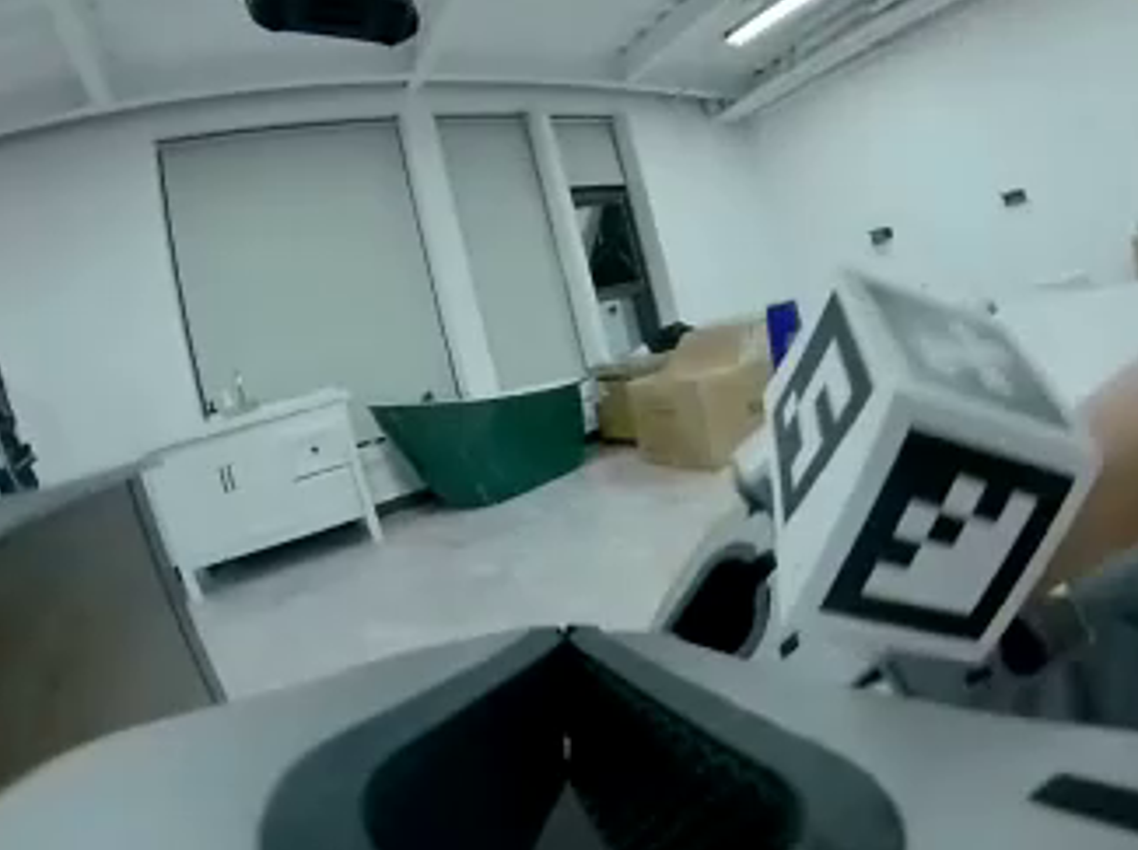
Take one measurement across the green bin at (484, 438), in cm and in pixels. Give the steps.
True size ~ 108.9 cm
Edge pixels: (406, 458), (587, 435)
Size in pixels = sqrt((587 - 406)**2 + (458 - 435)**2) = 182 px
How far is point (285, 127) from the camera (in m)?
3.034
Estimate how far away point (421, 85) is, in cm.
338.8
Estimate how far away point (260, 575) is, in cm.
240.8
